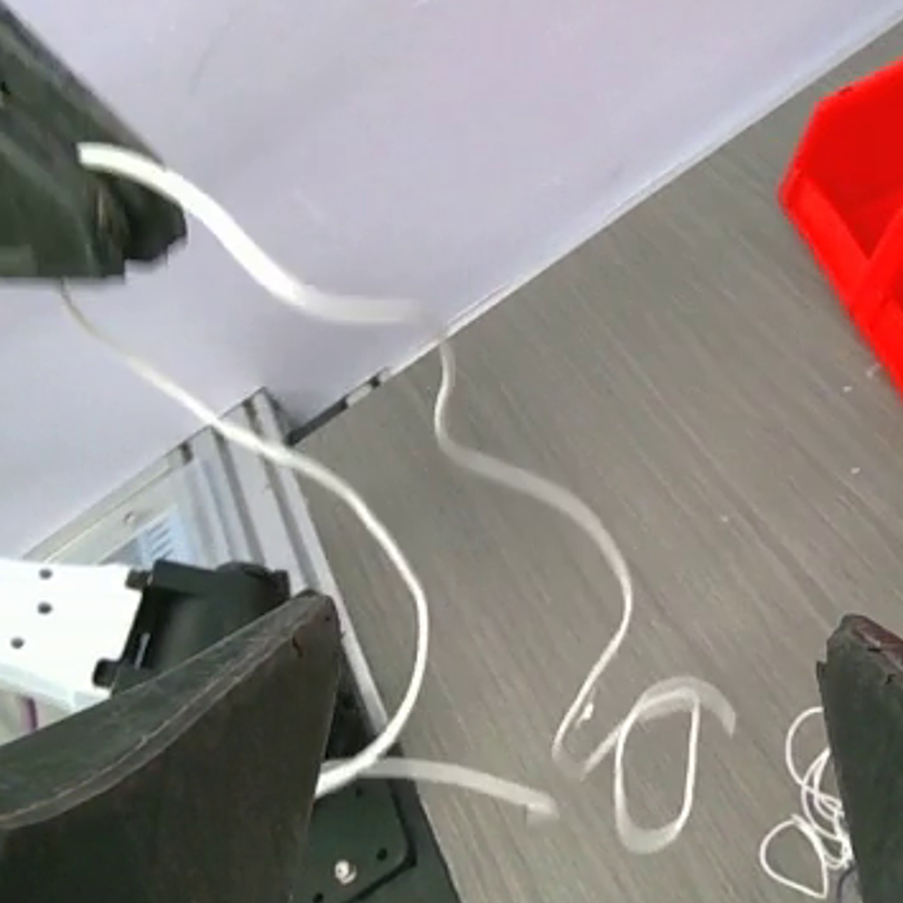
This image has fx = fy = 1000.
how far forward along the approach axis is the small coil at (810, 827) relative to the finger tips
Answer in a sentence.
The remaining forward travel before the fingers are even with the small coil at (810, 827) is 3.6 in.
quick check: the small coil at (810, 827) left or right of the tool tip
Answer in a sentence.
Relative to my fingers, the small coil at (810, 827) is on my right.
